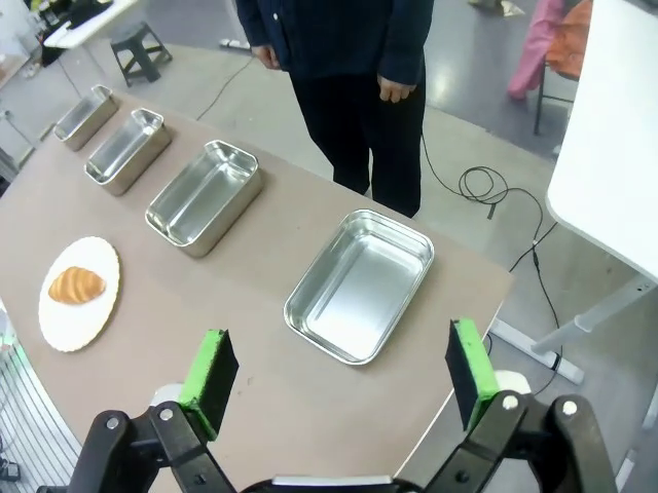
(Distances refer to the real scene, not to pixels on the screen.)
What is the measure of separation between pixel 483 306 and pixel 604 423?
1160mm

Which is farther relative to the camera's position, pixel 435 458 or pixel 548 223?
pixel 548 223

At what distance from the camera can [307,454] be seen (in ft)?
1.340

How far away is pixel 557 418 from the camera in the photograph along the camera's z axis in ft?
0.245

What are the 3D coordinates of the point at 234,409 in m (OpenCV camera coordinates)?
(-0.124, 0.203, 0.446)

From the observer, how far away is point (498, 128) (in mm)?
1711

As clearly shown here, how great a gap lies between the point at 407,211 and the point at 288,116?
1003 mm

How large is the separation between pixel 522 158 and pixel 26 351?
6.520 ft

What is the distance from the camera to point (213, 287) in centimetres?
53.0

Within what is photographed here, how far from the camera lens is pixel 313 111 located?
3.353 feet

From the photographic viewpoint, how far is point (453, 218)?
1526 mm

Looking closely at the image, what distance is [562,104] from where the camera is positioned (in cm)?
172.4

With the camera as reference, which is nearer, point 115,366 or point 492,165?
point 115,366

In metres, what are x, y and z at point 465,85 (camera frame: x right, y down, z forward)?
(0.776, -0.962, 1.883)

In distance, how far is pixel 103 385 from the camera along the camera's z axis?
0.487m

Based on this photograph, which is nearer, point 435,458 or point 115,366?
point 115,366

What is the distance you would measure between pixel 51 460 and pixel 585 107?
54.08 inches

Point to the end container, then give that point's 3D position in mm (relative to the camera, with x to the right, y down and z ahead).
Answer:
(361, 282), at (43, 39, 498)
